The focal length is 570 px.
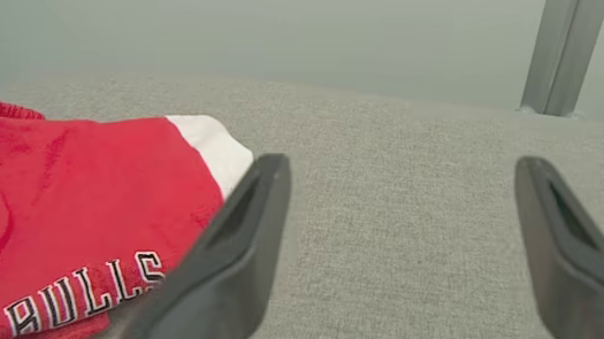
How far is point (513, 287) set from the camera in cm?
26.3

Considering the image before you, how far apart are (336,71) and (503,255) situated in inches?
20.31

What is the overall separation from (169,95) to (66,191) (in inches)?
6.49

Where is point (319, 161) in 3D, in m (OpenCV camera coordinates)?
(0.011, -0.005, 0.354)

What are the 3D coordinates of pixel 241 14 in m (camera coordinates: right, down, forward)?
(-0.079, -0.205, 0.745)

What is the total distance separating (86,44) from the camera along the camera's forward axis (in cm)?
81.1

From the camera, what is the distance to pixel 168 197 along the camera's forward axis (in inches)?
10.70

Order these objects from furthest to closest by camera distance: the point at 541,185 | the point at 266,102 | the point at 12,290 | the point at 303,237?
the point at 266,102, the point at 303,237, the point at 12,290, the point at 541,185

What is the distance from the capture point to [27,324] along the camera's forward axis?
22.1 centimetres

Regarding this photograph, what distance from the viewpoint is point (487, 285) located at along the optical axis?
26.5cm

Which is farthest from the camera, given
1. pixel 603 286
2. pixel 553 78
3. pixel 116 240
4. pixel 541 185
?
pixel 553 78

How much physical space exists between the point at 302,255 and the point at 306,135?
0.121m

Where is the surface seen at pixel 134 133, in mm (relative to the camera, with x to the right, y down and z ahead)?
(-92, -20, 325)

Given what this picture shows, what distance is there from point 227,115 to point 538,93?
1.616 feet

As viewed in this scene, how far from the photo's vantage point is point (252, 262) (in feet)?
0.275

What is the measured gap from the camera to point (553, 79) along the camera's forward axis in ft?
2.339

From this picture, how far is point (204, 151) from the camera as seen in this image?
0.295m

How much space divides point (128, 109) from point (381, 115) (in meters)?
0.184

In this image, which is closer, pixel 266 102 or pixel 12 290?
pixel 12 290

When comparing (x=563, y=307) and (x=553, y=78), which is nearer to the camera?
(x=563, y=307)

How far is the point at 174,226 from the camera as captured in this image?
0.850ft

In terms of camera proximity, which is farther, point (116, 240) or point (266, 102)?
point (266, 102)

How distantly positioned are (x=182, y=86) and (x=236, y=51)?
0.323 meters
